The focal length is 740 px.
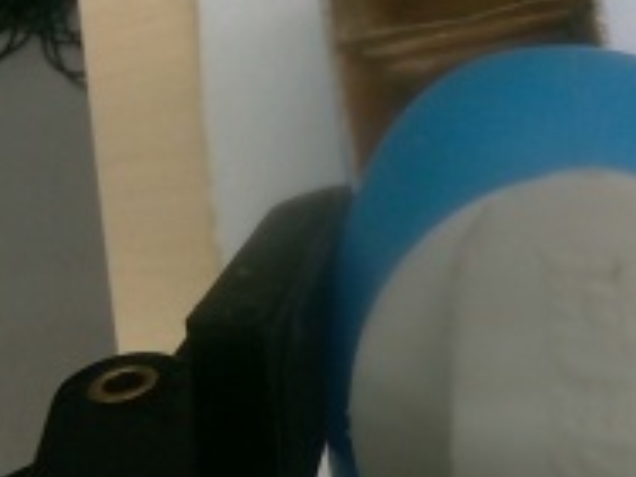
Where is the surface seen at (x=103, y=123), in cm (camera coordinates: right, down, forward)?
(-13.9, -7.8, 52.7)

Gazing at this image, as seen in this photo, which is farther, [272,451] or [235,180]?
[235,180]

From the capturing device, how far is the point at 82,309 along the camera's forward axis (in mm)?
1282

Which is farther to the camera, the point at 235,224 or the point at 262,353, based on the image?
the point at 235,224

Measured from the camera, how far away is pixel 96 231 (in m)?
1.271

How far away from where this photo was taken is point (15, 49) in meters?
1.326

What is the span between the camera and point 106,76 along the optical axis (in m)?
0.526

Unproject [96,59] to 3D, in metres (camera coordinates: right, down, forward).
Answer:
(-0.145, -0.122, 0.530)

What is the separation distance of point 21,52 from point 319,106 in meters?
1.010

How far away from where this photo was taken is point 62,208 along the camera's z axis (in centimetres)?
129.4

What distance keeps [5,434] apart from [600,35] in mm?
1291

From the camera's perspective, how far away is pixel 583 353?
5.8 cm

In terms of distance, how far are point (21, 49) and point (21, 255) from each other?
0.341 m

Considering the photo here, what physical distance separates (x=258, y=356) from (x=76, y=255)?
1.266m

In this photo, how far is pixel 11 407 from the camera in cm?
132.6

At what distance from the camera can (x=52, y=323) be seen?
130.0 cm

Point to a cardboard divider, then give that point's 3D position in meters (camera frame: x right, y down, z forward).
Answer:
(468, 21), at (0.059, -0.086, 0.282)

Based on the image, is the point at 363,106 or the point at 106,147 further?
the point at 106,147
